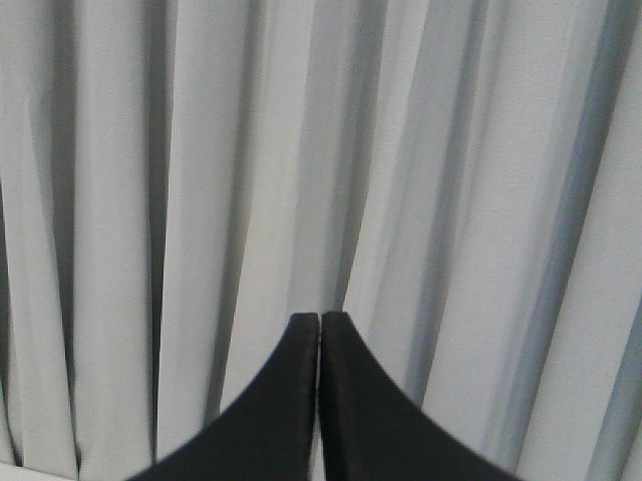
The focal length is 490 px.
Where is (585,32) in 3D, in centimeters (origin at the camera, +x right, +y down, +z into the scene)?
(24.3, -17.9, 45.3)

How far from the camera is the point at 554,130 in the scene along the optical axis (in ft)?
1.565

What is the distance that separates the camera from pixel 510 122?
48.9cm

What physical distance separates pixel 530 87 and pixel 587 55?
2.20 inches

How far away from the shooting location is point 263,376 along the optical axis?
0.084 meters

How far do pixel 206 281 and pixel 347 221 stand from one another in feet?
0.585

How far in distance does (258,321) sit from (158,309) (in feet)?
0.464

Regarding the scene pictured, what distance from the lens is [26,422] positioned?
0.683 m

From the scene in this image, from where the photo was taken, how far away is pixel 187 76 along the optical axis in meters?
0.497

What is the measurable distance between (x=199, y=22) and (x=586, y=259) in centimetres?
45.7

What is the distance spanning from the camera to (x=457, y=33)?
48.3 centimetres

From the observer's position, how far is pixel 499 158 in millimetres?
501

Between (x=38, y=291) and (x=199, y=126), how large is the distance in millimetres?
299

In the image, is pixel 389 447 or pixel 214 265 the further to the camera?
pixel 214 265

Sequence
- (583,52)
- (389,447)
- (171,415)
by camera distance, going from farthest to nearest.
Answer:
(171,415)
(583,52)
(389,447)

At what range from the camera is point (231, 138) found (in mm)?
536

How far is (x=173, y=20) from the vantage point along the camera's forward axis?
515mm

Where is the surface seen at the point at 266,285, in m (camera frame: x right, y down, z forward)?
(-0.058, 0.063, 0.557)

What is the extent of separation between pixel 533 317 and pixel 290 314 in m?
0.273

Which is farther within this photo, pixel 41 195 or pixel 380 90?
pixel 41 195

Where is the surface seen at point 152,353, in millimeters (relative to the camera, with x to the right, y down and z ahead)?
(-211, 159, 636)

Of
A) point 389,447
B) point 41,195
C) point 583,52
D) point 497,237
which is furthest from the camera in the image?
point 41,195

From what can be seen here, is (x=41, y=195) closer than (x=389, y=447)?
No
